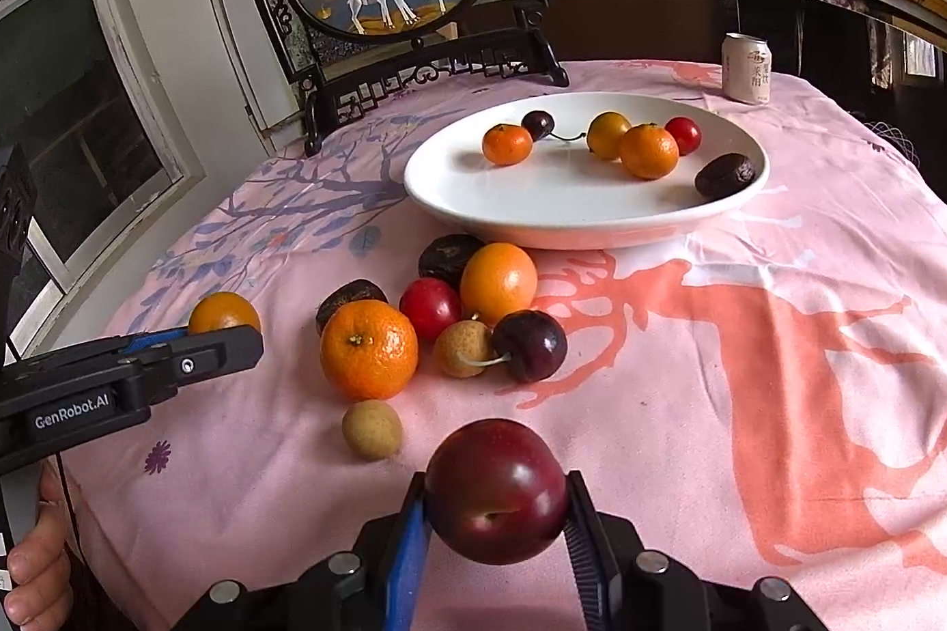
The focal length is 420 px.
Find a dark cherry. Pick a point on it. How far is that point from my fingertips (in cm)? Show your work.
Where the fingertips would meet: pixel (503, 493), depth ~ 12.9 cm
Dark cherry: pixel (530, 345), depth ~ 16.2 cm
Ahead = object depth - fingertip depth = 16.2 - 12.9 = 3.3 cm
Right of the fingertips ~ 1.0 cm
Down from the fingertips ~ -4.9 cm
Straight-line distance = sqrt(ahead**2 + right**2 + down**2) = sqrt(3.3**2 + 1.0**2 + (-4.9)**2) = 6.0 cm
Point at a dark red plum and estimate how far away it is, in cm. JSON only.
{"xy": [496, 489], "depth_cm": 10.0}
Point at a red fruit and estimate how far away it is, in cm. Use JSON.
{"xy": [430, 308], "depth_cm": 18.8}
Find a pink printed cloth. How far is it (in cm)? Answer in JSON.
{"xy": [812, 341], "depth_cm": 15.4}
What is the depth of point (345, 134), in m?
0.516
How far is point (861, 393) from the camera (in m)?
0.131
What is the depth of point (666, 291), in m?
0.194
